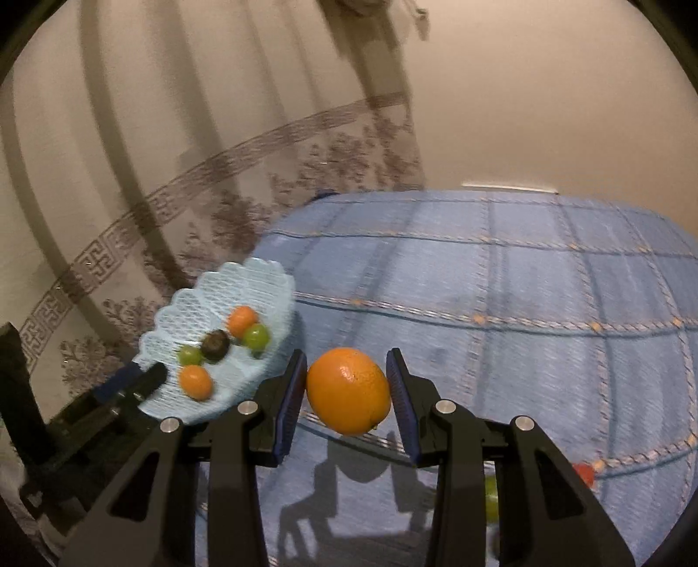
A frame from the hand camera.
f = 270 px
Query: Depth to point (144,155), please. In cm, please.
Result: 25.2 centimeters
Query: Depth of point (561,162) from the viewer? In cm, please.
Result: 67.7 centimeters
Query: Tell me how far into the scene the basket located at (262,279) sits, measured from the camera. In cm, please.
Result: 31.1 centimeters
Query: From where this photo was taken, how far away is point (401,302)? In cm, please.
Result: 27.2 centimeters
Query: Say the depth of point (229,390). In cm, please.
Result: 24.4 centimeters
Query: Does point (310,342) lie farther from the camera than point (357,130)? True or false?
Result: False
Query: Tell me how far into the scene point (378,508) sits, measured from the camera. In cm, please.
Result: 13.8 centimeters
